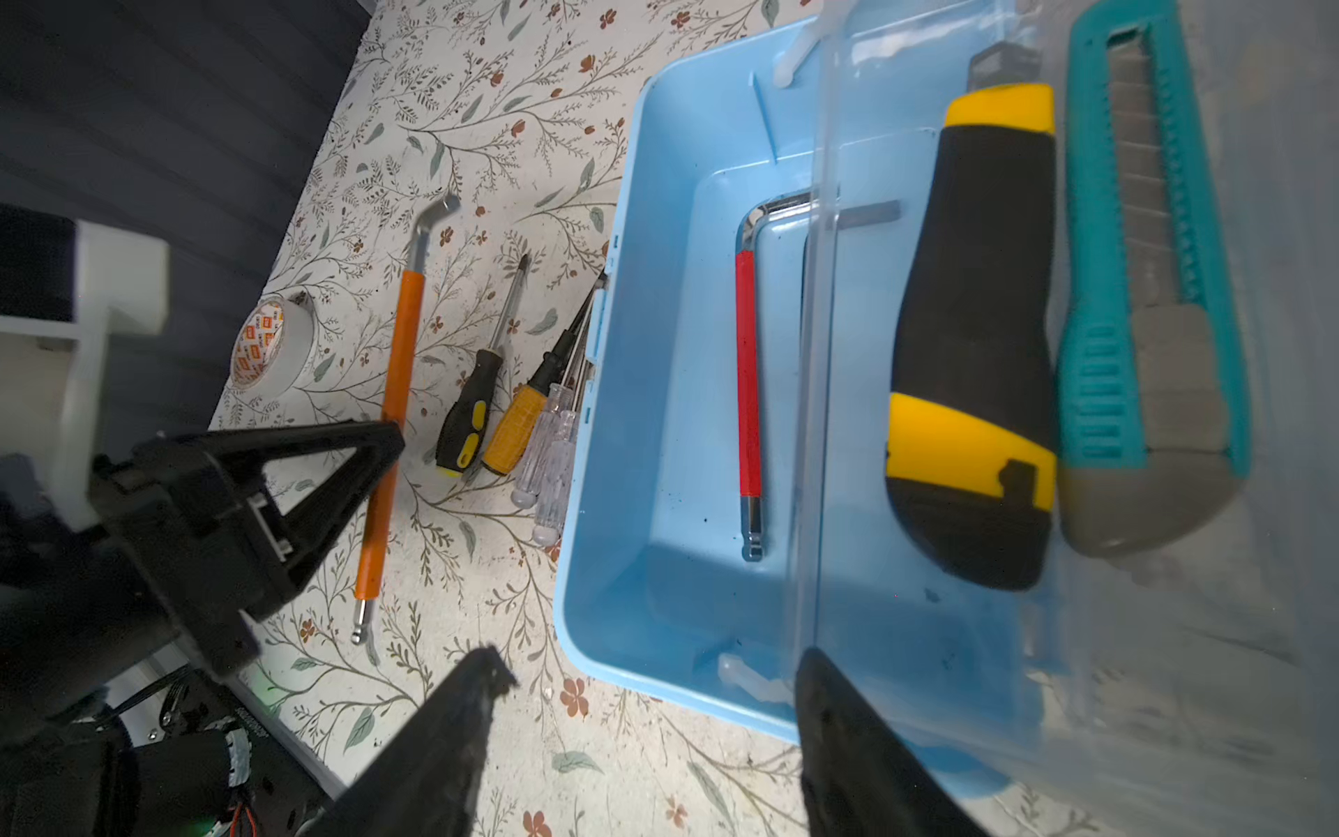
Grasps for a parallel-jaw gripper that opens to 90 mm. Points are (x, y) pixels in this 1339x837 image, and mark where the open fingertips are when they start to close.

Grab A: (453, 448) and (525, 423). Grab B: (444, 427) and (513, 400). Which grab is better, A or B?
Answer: B

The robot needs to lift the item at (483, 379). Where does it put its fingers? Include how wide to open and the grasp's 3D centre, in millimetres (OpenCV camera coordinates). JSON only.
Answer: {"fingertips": [[464, 365], [521, 374]], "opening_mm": 56, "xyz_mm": [-109, -25, 333]}

